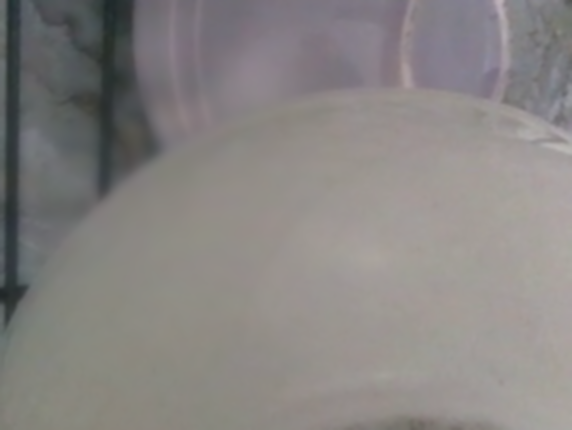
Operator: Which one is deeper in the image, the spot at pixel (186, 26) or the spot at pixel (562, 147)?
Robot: the spot at pixel (186, 26)
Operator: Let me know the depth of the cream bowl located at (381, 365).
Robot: 68 millimeters
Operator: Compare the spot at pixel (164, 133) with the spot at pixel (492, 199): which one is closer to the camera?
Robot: the spot at pixel (492, 199)
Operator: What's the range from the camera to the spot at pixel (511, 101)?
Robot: 400 millimeters
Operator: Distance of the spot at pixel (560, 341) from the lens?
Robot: 69 millimeters
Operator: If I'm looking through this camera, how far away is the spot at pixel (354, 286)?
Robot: 71 millimeters
